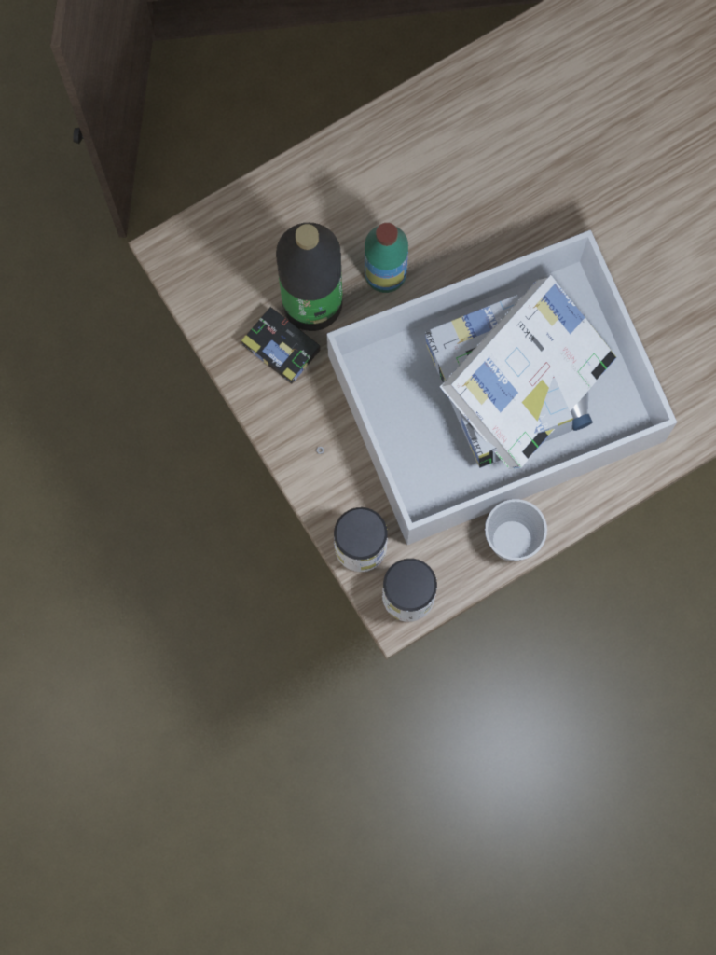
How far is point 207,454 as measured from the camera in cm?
390.8

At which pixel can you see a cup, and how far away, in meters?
(516, 530), 3.054 meters

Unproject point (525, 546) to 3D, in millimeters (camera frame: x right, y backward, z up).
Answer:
(238, -3050, -97)

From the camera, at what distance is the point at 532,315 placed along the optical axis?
9.776 ft

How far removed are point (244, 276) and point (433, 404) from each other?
336 millimetres

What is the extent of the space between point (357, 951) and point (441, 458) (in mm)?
1078

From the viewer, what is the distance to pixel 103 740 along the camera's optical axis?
12.479 ft

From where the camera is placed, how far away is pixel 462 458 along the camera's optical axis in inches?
121.13

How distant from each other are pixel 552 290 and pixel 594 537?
0.965 meters

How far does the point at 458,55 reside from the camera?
320.4 cm

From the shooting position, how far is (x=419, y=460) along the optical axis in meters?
3.076

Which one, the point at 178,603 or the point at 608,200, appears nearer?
the point at 608,200

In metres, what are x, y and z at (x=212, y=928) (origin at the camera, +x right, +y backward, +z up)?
(-0.254, -3.738, -0.784)

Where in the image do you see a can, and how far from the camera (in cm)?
[360,539], 294.5 cm

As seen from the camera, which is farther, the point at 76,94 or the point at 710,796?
the point at 710,796

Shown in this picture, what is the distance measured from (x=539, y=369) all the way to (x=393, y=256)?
25.7 centimetres

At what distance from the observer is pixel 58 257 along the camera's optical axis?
3.984 m

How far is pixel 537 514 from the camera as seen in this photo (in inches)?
117.43

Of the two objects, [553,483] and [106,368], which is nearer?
[553,483]
